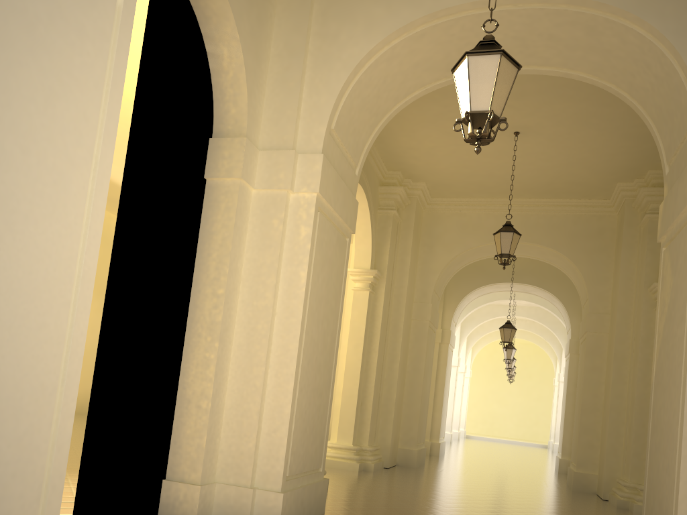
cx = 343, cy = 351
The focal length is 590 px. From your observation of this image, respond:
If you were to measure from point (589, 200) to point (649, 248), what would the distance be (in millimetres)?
2430

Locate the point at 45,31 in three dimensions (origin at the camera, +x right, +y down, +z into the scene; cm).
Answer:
(-138, -147, 271)

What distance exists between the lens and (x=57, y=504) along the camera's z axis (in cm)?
304

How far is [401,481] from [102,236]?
13.5m

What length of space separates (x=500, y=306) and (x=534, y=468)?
430 inches

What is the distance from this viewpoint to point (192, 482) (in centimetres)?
584

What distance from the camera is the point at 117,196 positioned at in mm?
17582

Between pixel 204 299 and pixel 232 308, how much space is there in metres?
0.30

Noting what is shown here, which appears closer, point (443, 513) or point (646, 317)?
point (443, 513)

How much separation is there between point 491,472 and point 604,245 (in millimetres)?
6181

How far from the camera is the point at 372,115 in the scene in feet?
23.7

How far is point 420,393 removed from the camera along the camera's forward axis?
14226mm

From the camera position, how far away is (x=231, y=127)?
6.16 m

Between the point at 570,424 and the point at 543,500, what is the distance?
23.8 feet

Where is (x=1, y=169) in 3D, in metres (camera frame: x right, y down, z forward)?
(-1.49, -0.79, 2.55)

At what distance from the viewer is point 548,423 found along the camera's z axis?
38.4m

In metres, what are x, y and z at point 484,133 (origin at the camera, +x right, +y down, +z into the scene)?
(1.00, -1.54, 4.14)

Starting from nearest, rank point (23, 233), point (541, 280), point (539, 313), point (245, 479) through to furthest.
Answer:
point (23, 233) < point (245, 479) < point (541, 280) < point (539, 313)

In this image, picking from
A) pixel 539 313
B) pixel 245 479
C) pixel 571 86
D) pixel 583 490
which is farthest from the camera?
pixel 539 313

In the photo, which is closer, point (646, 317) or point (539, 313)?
point (646, 317)

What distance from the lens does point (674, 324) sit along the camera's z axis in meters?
5.64

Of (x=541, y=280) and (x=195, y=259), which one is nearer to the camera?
(x=195, y=259)

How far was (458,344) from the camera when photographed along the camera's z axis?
27.5 m
